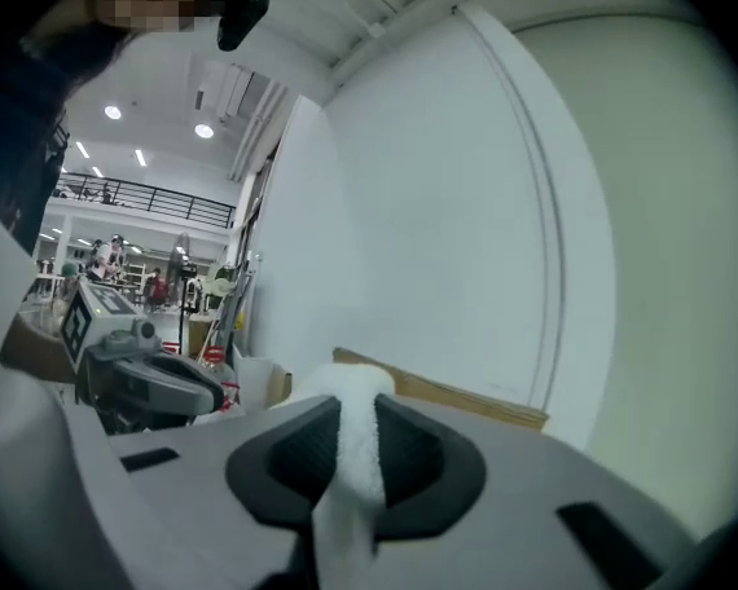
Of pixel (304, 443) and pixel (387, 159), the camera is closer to pixel (304, 443).
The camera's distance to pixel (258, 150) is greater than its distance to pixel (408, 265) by 121.3in.
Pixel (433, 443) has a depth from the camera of 2.5in.
